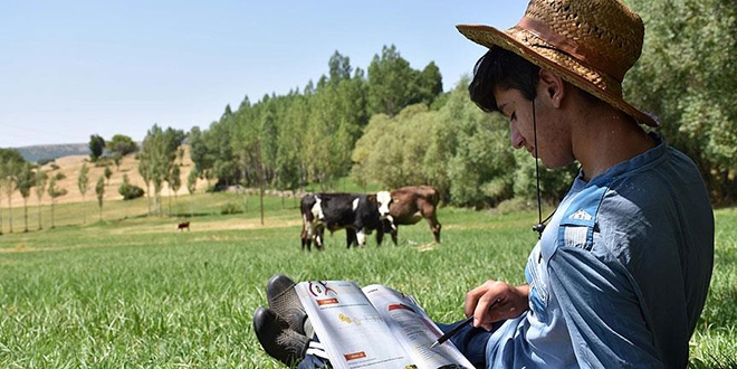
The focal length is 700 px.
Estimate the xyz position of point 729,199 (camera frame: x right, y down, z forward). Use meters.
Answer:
(20.57, 0.86, 40.12)

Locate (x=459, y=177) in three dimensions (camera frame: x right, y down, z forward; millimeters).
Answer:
(6912, -551, 53531)

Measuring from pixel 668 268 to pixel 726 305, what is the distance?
3.20 meters

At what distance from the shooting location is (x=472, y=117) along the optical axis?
53.1m

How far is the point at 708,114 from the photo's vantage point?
19.4 meters

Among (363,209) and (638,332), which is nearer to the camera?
(638,332)

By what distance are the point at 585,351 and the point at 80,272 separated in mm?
10040

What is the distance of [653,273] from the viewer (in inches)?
75.3

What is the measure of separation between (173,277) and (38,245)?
45.0 metres

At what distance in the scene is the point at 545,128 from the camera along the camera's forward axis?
2.14 metres

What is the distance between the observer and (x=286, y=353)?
335 cm

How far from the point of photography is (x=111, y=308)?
5.61 m

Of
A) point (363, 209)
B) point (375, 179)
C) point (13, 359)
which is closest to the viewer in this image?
point (13, 359)

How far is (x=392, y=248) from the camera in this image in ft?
38.2

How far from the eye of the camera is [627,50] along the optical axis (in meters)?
2.16

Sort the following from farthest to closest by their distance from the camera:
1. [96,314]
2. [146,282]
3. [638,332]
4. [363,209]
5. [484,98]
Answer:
[363,209] → [146,282] → [96,314] → [484,98] → [638,332]

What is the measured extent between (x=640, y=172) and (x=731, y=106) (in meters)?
18.2

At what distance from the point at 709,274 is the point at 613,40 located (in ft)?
2.66

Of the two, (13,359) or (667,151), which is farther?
(13,359)

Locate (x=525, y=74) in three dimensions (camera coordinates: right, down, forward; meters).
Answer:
(0.48, -0.34, 2.16)

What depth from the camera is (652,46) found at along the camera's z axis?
25.2 meters

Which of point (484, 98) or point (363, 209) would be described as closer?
point (484, 98)

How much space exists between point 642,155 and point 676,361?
63 centimetres
